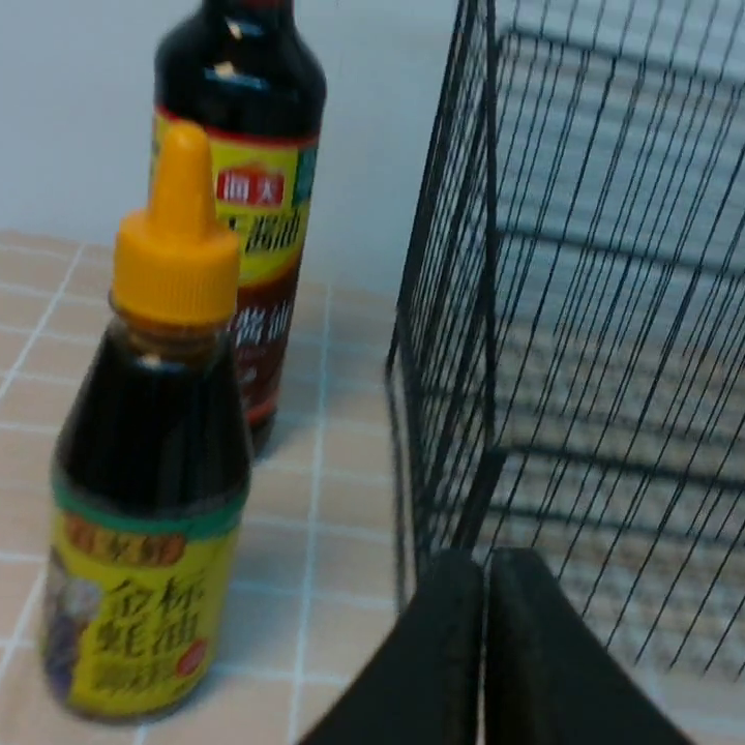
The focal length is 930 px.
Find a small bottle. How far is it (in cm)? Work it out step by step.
Location: (151, 456)
Opposite edges: (73, 407), (246, 441)
Size in pixels = sqrt((246 - 73)^2 + (441 - 407)^2) = 176 px
Physical size ≈ 4.6 cm
Distance from the camera = focal length * physical size / size in pixels = 930 * 4.6 / 176 = 24.3 cm
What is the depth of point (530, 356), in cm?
58.7
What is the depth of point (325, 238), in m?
0.57
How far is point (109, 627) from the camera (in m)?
0.27
